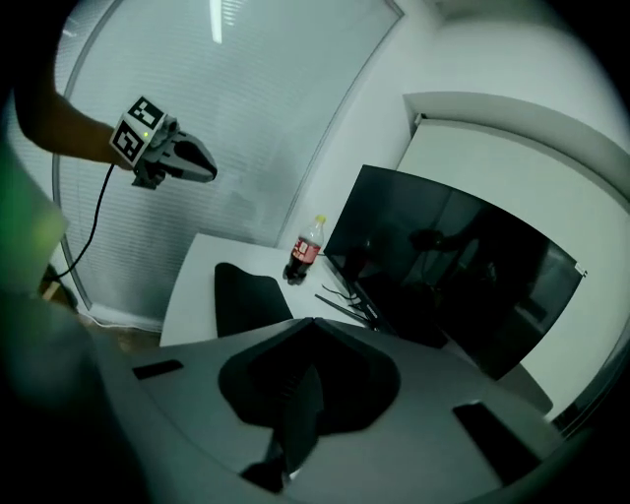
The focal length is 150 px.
the mat near (246, 301) distance from the spot at (278, 128)	58.9 cm
lens-to-mat near (246, 301) distance	35.6 cm
Distance (the spot at (434, 172), the spot at (214, 251))	98.2 cm
